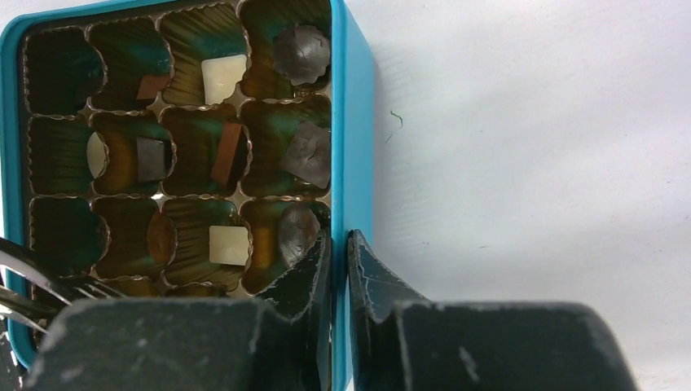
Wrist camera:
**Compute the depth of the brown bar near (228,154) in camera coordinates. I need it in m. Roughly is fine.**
0.18 m

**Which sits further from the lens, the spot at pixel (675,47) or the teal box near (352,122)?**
The spot at pixel (675,47)

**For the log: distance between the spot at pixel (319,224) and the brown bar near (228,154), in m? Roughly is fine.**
0.06 m

